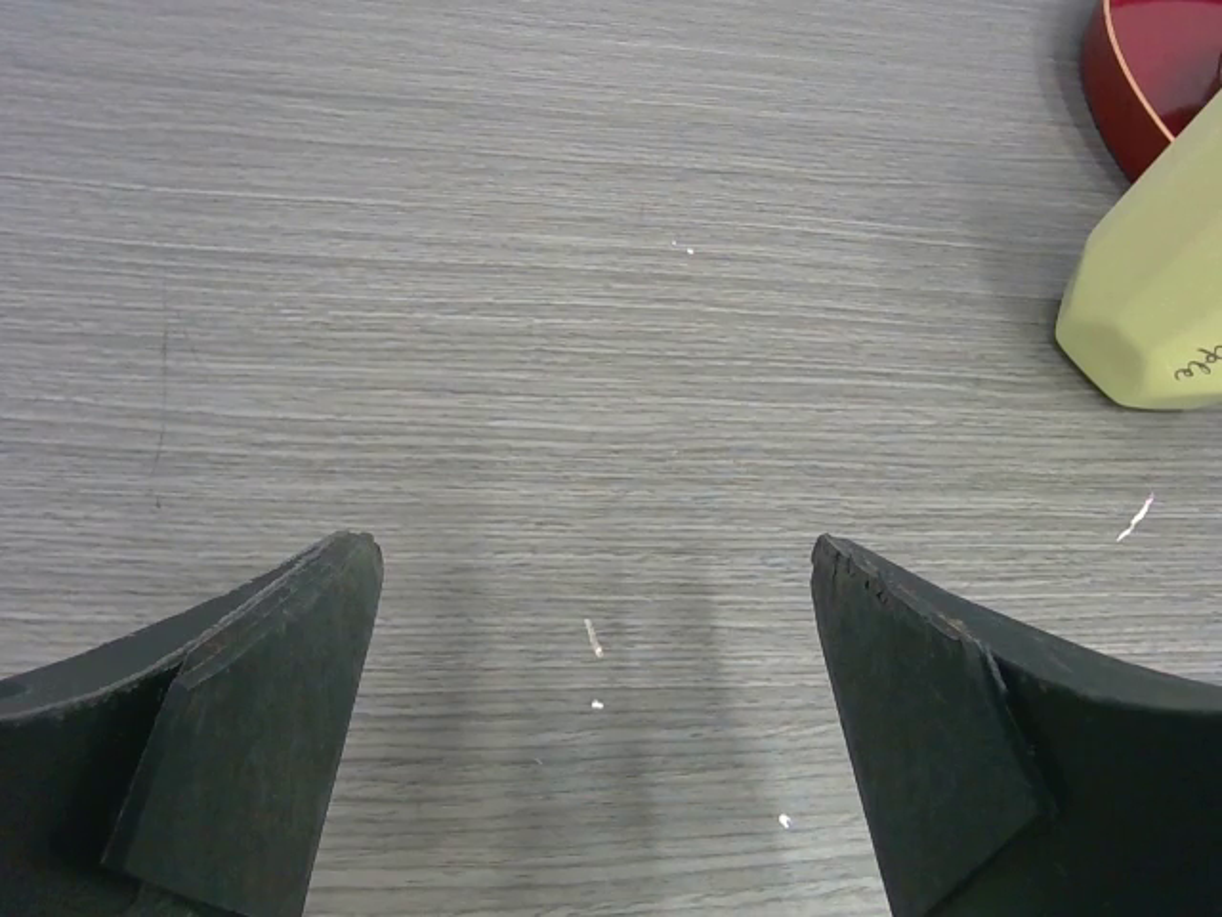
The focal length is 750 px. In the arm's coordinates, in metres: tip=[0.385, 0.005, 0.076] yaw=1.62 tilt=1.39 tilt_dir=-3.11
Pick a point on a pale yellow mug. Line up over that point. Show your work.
Pale yellow mug: pixel (1146, 308)
Spot straight below the gripper: (572, 639)
Gap right in the picture ≈ 0.172 m
Gap up in the picture ≈ 0.096 m
Picture right, in the arm's axes = (cos(yaw), sin(yaw)) = (cos(1.62), sin(1.62)) = (-0.049, 0.999)
Picture up, in the arm's axes = (-sin(yaw), cos(yaw)) = (-0.999, -0.049)
Move = gap right * picture right + gap up * picture up = 0.172 * (-0.049, 0.999) + 0.096 * (-0.999, -0.049) = (-0.104, 0.167) m
New position = tip + move = (0.385, 0.005) + (-0.104, 0.167) = (0.281, 0.172) m
Length of the move = sqrt((-0.104)^2 + 0.167^2) = 0.197 m
Lined up before moving (within 0.02 m)? 0.197 >= 0.02, so no
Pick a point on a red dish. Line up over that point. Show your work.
Red dish: pixel (1156, 79)
Spot straight below the gripper: (572, 639)
Gap right in the picture ≈ 0.268 m
Gap up in the picture ≈ 0.269 m
Picture right, in the arm's axes = (cos(yaw), sin(yaw)) = (cos(1.62), sin(1.62)) = (-0.049, 0.999)
Picture up, in the arm's axes = (-sin(yaw), cos(yaw)) = (-0.999, -0.049)
Move = gap right * picture right + gap up * picture up = 0.268 * (-0.049, 0.999) + 0.269 * (-0.999, -0.049) = (-0.282, 0.255) m
New position = tip + move = (0.385, 0.005) + (-0.282, 0.255) = (0.103, 0.260) m
Length of the move = sqrt((-0.282)^2 + 0.255^2) = 0.380 m
Lined up before moving (within 0.02 m)? 0.380 >= 0.02, so no
